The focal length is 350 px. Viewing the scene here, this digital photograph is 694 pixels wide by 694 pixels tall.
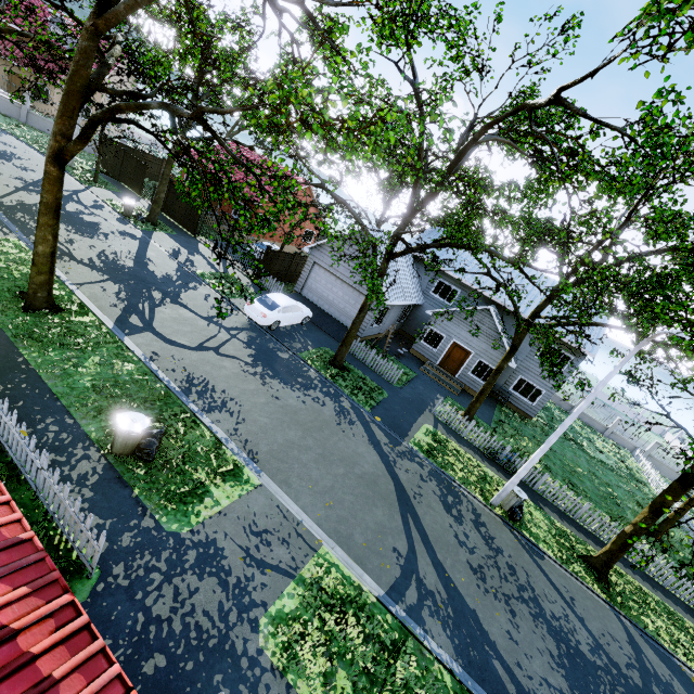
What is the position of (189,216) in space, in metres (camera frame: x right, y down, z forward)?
(-11.56, -9.57, 25.42)

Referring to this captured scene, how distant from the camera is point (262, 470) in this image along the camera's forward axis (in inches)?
397

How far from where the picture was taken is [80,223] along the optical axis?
60.3 ft

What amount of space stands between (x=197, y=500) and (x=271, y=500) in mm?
1923

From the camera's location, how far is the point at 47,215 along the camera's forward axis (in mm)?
9898

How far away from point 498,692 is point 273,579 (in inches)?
225

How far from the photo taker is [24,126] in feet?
95.7

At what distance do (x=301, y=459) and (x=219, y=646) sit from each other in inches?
214

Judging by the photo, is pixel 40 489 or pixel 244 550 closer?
pixel 40 489

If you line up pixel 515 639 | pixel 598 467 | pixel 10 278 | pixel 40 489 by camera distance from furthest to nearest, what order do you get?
1. pixel 598 467
2. pixel 10 278
3. pixel 515 639
4. pixel 40 489

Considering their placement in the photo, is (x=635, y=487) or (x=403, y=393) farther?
(x=635, y=487)

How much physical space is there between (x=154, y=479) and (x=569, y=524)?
1714 cm

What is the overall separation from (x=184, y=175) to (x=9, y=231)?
21651 millimetres

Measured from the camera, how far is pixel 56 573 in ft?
9.86

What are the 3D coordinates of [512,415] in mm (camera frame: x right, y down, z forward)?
(11869, 4942, 24906)

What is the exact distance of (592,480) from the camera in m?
21.4

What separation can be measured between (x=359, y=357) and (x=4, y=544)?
17.9 m

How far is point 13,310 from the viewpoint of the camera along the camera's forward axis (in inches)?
416

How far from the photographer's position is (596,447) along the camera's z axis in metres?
28.1

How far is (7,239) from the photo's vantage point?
45.5ft

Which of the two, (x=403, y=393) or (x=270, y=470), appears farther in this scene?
(x=403, y=393)

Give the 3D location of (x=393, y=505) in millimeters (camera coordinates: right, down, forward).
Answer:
(1509, 5200, 11359)

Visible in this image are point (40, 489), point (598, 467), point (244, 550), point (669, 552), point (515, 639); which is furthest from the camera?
point (598, 467)
